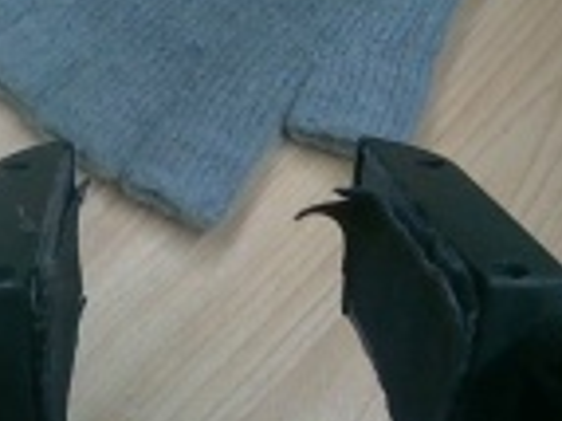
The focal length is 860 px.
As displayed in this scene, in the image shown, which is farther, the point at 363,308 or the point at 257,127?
the point at 257,127

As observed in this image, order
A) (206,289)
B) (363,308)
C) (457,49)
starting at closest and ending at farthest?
(363,308) < (206,289) < (457,49)

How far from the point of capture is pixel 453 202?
9.5 centimetres

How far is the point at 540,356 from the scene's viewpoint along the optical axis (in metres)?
0.082

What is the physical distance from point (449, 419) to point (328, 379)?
9.8 centimetres

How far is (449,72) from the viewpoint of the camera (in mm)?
233

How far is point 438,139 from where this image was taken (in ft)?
0.722

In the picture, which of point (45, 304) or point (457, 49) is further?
point (457, 49)

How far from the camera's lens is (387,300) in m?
0.099

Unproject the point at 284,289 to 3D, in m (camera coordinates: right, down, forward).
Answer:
(0.000, 0.017, 0.189)

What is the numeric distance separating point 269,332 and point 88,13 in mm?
89

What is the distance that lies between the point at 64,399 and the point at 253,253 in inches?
4.04

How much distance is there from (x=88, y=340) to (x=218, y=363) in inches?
1.07

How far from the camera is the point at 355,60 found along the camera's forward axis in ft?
0.707

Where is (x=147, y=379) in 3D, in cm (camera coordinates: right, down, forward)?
(-2.7, 3.4, 17.0)

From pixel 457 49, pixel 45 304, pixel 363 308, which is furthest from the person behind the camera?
pixel 457 49

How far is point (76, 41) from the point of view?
20.1 centimetres

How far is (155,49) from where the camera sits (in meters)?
0.204

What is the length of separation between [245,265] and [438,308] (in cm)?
10.5

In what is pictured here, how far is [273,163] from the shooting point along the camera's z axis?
0.204m

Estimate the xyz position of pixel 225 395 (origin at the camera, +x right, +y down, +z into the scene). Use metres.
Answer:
(-0.012, 0.038, 0.173)

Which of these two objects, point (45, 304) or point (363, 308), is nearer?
point (45, 304)

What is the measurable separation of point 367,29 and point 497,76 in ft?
0.129
